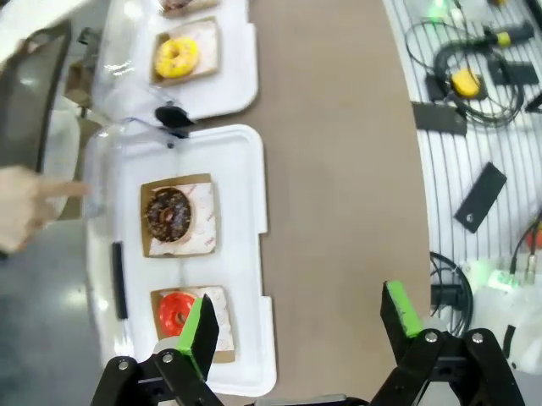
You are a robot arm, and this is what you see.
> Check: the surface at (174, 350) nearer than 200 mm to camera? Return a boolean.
true
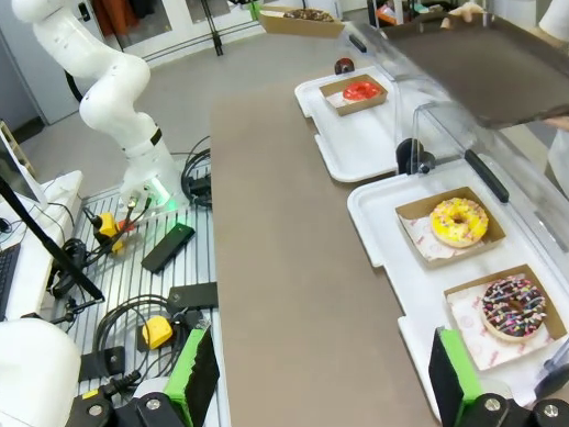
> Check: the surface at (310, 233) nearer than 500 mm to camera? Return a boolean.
false
